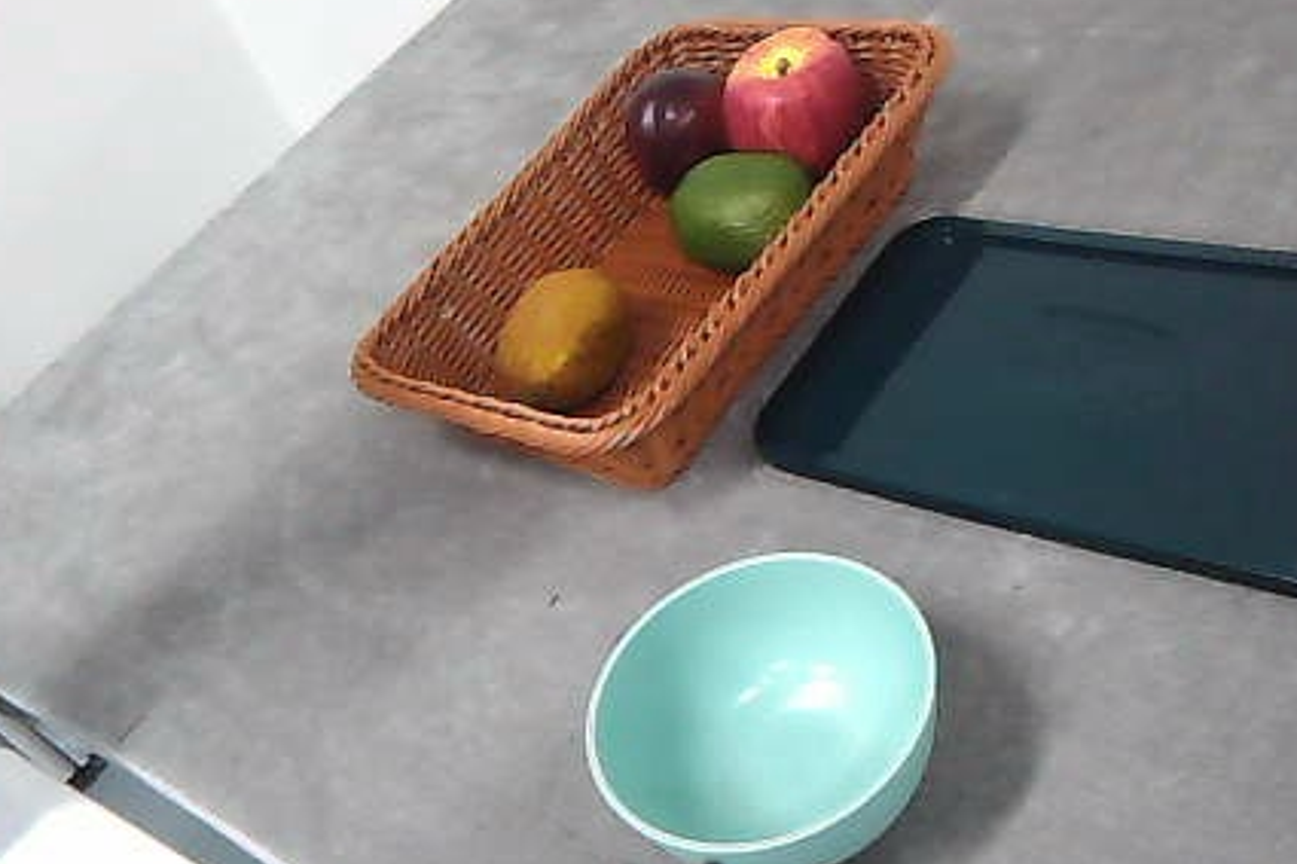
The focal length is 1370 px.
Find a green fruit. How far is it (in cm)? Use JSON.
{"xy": [733, 203], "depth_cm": 63.9}
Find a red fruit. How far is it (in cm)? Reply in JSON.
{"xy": [794, 96], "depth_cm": 64.8}
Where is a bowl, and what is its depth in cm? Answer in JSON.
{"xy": [758, 715], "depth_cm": 50.5}
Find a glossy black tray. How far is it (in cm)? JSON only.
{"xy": [1240, 416], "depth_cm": 52.2}
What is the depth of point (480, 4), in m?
1.023
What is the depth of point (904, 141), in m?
0.650
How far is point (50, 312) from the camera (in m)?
1.579
